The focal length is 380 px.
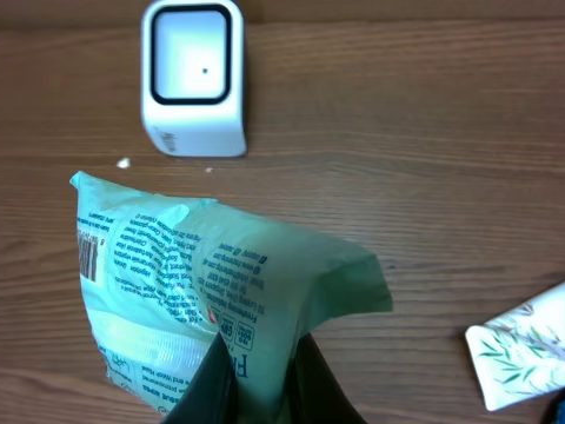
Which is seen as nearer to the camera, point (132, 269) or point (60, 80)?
point (132, 269)

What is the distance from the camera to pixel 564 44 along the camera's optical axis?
385 millimetres

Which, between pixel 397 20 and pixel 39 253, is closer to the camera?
pixel 39 253

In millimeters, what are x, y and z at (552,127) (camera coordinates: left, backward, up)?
(-250, -363, 78)

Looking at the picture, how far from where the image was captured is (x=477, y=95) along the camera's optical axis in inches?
14.84

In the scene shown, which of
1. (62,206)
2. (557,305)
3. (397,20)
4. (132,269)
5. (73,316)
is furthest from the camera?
(397,20)

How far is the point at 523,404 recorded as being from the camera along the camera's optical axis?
0.31 m

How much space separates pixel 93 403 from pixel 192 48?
1.046 feet

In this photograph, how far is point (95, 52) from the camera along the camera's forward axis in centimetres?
42.3

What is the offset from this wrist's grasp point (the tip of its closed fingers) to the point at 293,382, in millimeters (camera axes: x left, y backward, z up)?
(-7, 21, 2)

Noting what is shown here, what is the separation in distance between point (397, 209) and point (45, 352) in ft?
1.14

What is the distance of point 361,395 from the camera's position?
314mm

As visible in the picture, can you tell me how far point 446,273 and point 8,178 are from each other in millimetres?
443

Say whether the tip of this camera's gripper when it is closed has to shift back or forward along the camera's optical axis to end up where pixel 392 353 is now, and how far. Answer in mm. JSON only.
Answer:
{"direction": "forward", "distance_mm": 226}

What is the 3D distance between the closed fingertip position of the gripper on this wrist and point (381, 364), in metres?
0.26

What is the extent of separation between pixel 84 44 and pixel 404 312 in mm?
445

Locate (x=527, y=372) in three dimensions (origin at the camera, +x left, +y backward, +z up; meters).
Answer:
(-0.178, -0.284, -0.117)

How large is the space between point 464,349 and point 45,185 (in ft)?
1.39

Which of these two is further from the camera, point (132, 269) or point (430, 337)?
point (430, 337)

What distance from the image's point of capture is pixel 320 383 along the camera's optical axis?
6.6 centimetres

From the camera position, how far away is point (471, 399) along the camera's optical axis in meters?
0.31

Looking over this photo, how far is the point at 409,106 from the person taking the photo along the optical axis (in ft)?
1.24

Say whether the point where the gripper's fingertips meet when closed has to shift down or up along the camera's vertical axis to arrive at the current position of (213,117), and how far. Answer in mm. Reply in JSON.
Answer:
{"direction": "up", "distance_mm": 115}

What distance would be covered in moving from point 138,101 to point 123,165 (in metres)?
0.07

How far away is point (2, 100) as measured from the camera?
414mm

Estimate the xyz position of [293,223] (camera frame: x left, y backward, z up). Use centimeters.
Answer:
(-1.0, -35.5, -1.0)

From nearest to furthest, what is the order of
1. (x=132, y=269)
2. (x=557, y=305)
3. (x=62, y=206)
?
1. (x=132, y=269)
2. (x=557, y=305)
3. (x=62, y=206)
